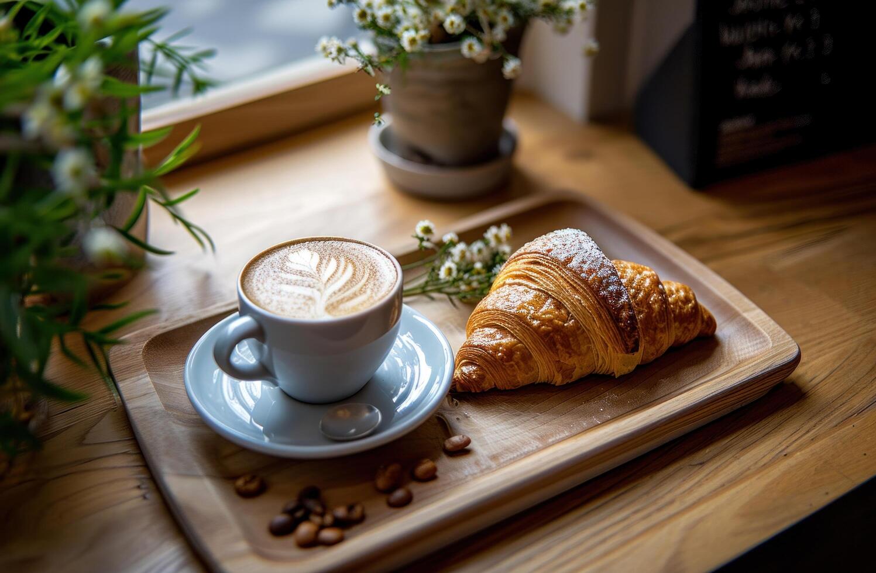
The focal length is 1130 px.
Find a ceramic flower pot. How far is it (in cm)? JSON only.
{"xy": [449, 104], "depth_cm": 83.9}
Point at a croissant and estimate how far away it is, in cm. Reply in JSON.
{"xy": [574, 316], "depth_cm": 65.9}
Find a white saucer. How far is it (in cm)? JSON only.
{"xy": [301, 421], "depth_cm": 62.6}
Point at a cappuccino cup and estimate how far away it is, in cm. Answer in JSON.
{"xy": [315, 317], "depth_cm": 60.1}
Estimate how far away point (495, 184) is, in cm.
89.8
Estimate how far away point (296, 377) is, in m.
0.617
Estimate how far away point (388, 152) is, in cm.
89.8
